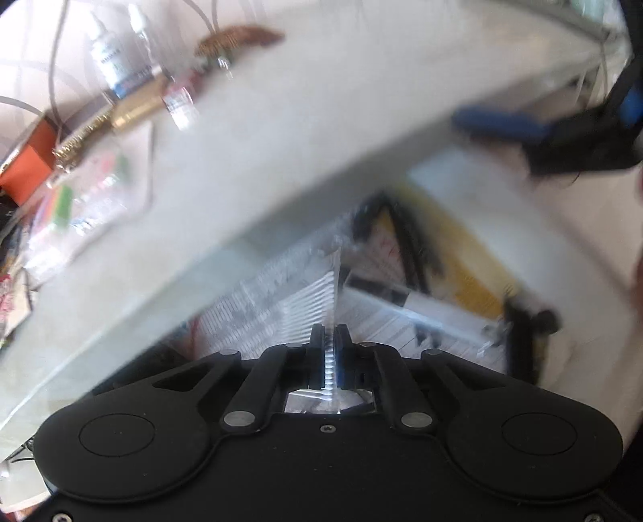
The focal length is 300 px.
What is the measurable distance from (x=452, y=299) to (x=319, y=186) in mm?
151

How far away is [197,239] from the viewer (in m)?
0.13

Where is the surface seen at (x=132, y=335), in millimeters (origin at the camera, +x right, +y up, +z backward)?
(-93, -34, -121)

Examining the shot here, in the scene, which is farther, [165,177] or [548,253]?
[548,253]

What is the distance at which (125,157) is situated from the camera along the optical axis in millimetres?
178

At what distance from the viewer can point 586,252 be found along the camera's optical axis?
0.559 feet

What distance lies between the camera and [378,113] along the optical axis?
0.519ft

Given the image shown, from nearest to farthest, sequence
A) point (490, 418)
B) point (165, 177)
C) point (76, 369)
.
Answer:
point (490, 418)
point (76, 369)
point (165, 177)

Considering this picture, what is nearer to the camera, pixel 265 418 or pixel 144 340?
pixel 265 418

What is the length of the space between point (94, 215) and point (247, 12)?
38.0 centimetres

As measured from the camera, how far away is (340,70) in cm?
19.4

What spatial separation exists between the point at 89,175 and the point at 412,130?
0.758 feet

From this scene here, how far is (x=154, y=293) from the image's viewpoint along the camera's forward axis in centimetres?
11.8

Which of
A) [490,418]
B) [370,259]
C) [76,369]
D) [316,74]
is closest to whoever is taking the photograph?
[490,418]

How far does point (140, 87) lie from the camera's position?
8.70 inches

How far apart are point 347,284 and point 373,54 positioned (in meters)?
0.19

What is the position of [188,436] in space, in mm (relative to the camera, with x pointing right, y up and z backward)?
(-29, -36, -52)

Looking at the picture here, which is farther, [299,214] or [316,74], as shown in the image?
[316,74]

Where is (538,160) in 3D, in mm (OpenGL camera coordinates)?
(131, 64, -149)

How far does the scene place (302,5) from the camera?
13.78 inches

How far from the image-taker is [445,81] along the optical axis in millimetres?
173

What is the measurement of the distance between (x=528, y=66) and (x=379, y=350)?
279 millimetres

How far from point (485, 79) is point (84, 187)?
30.4 centimetres
